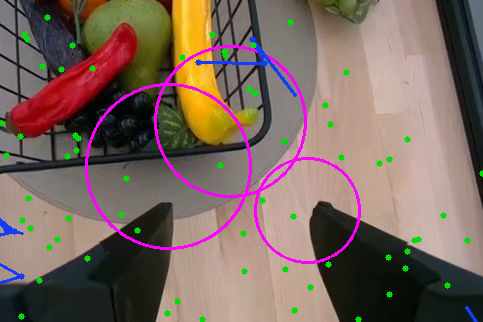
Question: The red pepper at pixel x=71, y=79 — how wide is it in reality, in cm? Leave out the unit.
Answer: 3

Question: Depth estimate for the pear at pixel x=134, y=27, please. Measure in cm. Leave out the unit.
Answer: 28

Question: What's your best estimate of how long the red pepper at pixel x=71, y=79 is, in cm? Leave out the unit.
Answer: 13

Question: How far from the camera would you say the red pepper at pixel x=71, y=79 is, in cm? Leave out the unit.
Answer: 26

